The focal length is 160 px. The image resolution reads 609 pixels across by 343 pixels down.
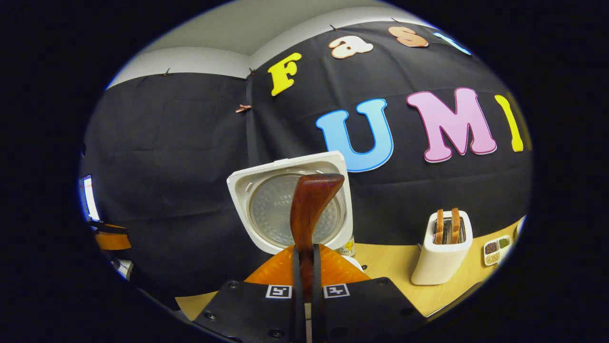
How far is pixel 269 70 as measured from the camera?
0.735 m

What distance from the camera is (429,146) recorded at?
1.329ft

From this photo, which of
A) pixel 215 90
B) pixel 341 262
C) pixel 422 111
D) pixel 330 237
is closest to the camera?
pixel 341 262

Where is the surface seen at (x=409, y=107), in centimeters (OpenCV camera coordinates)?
(40.9, -29.8, 43.2)

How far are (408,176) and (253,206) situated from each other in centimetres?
53.1

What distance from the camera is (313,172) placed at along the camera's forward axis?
0.249 meters

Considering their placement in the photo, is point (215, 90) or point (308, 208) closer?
point (308, 208)

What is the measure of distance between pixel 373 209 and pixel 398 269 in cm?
31.9

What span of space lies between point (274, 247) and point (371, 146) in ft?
1.748

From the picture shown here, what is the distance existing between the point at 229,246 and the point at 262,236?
0.797 meters

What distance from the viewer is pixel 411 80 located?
387 millimetres

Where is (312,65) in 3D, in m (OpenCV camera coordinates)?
(0.046, -0.679, 0.632)

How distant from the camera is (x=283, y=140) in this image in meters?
0.725

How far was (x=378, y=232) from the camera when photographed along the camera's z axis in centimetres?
56.4

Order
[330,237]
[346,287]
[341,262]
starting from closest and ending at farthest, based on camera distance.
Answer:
1. [346,287]
2. [341,262]
3. [330,237]

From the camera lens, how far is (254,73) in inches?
31.63

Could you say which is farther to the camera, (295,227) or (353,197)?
(353,197)

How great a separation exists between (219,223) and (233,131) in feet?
2.179

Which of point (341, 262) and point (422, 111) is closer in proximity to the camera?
point (341, 262)

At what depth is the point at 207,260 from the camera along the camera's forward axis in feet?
2.256

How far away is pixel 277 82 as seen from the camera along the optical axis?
717 mm

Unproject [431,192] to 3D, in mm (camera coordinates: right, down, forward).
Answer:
(471, 73, 412)

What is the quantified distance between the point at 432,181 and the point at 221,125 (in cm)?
116.0
